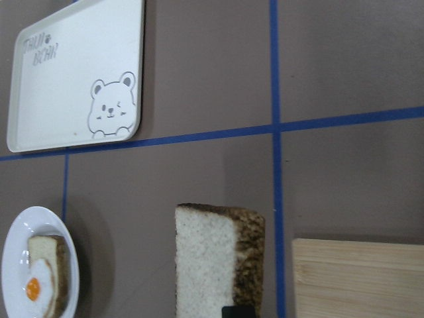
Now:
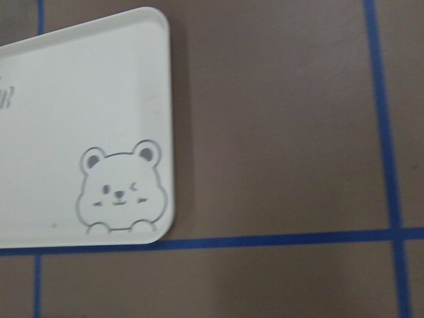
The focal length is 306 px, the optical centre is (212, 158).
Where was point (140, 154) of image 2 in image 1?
[124, 82]
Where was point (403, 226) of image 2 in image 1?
[280, 121]
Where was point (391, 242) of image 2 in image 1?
[271, 134]
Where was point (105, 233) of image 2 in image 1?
[102, 137]
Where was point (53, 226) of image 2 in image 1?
[75, 134]
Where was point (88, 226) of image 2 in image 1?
[93, 133]
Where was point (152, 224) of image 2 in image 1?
[127, 129]
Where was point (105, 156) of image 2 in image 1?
[104, 85]
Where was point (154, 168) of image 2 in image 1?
[131, 91]
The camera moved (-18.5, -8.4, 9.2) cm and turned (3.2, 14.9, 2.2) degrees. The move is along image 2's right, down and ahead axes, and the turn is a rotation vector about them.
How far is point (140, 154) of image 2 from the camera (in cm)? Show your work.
Match in image 1: (124, 82)
Lens distortion: small
Corrected for the turn = (124, 82) rotated by (-3.2, -14.9, -2.2) degrees = (27, 97)
Disparity in x = 27 - 140 = -113 px
Pixels from centre = 27 - 212 = -185 px
Depth = (focal length * move right - pixels from centre * move ahead) / disparity = (306 * (-18.5) - (-185) * 9.2) / (-113) = (-5661 - (-1702)) / (-113) = -3959 / (-113) = 35.0 cm
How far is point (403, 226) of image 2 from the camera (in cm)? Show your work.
Match in image 1: (280, 121)
Lens distortion: small
Corrected for the turn = (280, 121) rotated by (-3.2, -14.9, -2.2) degrees = (198, 138)
Disparity in x = 198 - 403 = -205 px
Pixels from centre = 198 - 212 = -14 px
Depth = (focal length * move right - pixels from centre * move ahead) / disparity = (306 * (-18.5) - (-14) * 9.2) / (-205) = (-5661 - (-128.8)) / (-205) = -5532.2 / (-205) = 27.0 cm
